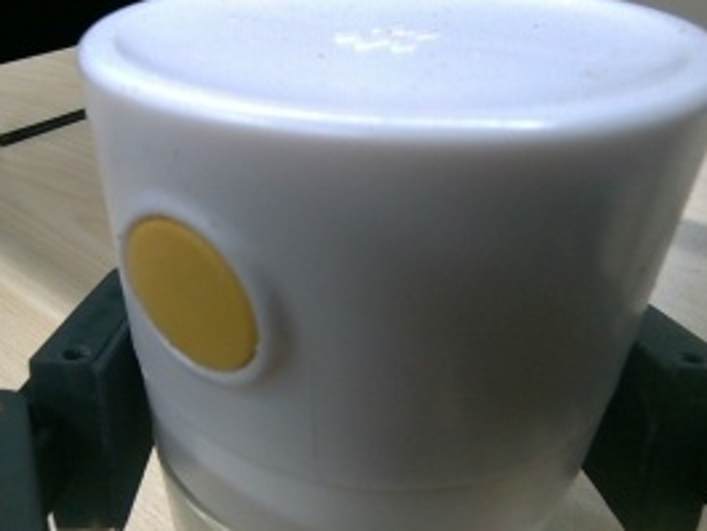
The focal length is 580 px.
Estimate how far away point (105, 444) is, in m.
0.070
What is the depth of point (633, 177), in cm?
4.6
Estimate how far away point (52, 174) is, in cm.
31.6
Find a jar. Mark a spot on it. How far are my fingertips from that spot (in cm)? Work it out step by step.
Where the fingertips would meet: at (343, 298), depth ≈ 11.2 cm
Jar: at (401, 281), depth ≈ 4.7 cm
Ahead = object depth - fingertip depth = 4.7 - 11.2 = -6.5 cm
Right of the fingertips ≈ -0.1 cm
Down from the fingertips ≈ -0.6 cm
Distance = √(ahead² + right² + down²) = √((-6.5)² + (-0.1)² + (-0.6)²) = 6.5 cm
